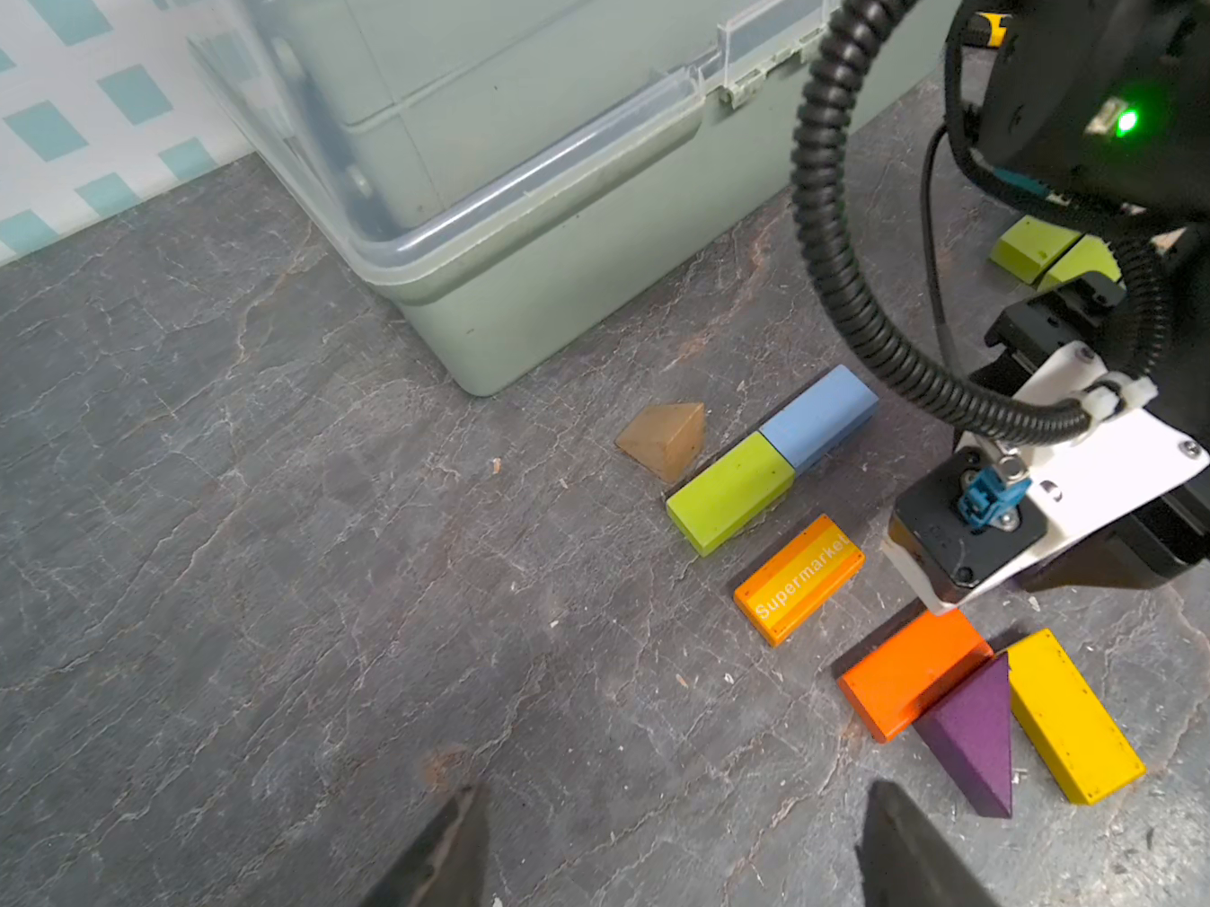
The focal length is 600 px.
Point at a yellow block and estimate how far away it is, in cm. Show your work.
Pixel: (1090, 758)
Endpoints: (1032, 742), (1097, 697)
Size in the image = √((1097 - 1032)² + (742 - 697)²) = 79 px
Actual size ≈ 3.3 cm
Distance from the camera = focal length · actual size / size in the image = 600 · 3.3 / 79 = 25.1 cm
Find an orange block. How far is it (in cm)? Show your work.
Pixel: (935, 653)
Endpoints: (858, 714), (971, 625)
Size in the image = √((971 - 858)² + (714 - 625)²) = 144 px
Actual size ≈ 6.2 cm
Distance from the camera = focal length · actual size / size in the image = 600 · 6.2 / 144 = 25.8 cm
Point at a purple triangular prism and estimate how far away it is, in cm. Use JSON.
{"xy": [965, 728], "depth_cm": 23.4}
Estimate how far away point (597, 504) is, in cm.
31.6
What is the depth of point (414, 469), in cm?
33.0
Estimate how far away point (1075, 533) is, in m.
0.17
